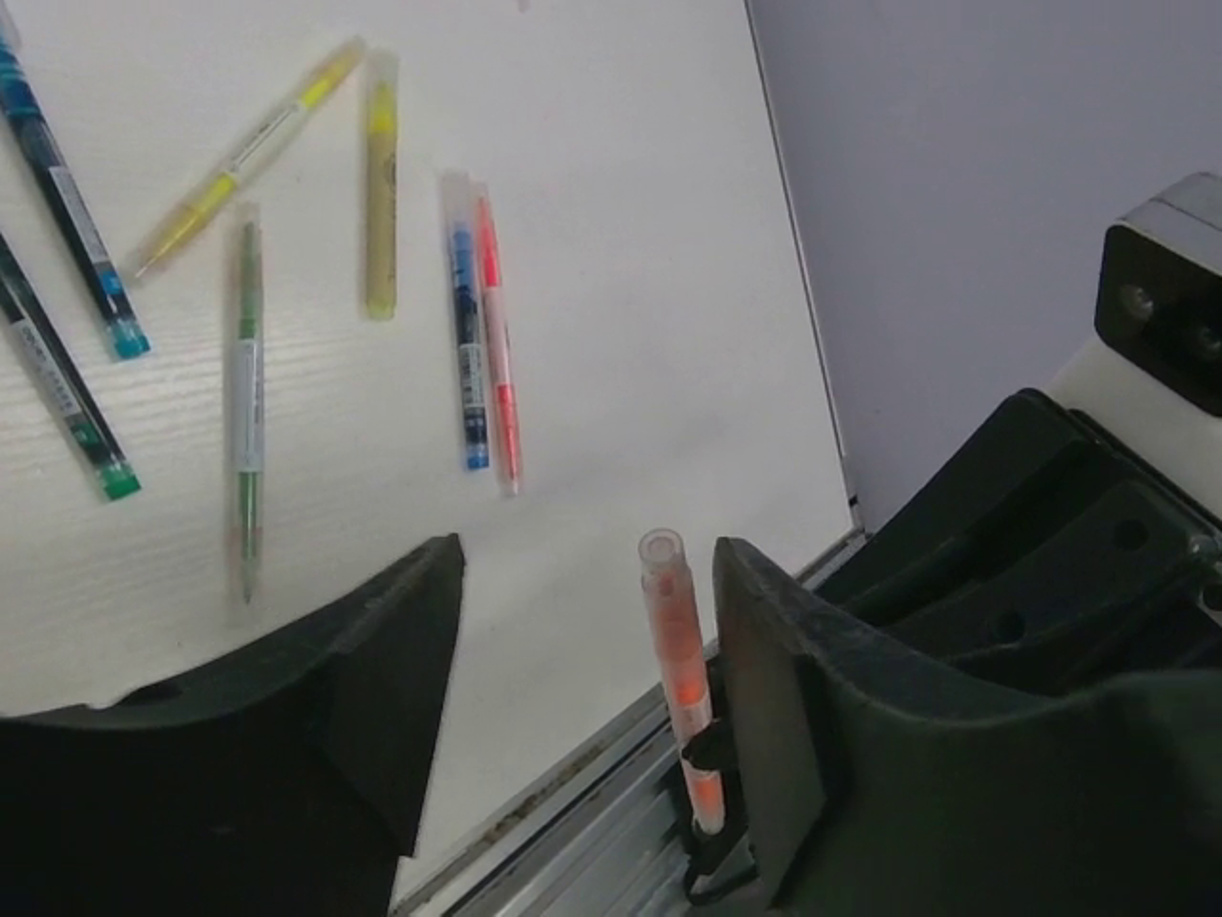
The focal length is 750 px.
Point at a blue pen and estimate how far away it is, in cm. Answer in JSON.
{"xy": [455, 186], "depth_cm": 35.5}
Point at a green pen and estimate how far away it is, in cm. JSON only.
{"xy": [249, 348], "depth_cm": 26.9}
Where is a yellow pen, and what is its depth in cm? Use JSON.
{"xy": [281, 125], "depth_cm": 29.0}
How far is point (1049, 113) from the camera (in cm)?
56.2
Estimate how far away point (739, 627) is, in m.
0.122
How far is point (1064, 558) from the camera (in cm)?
17.1
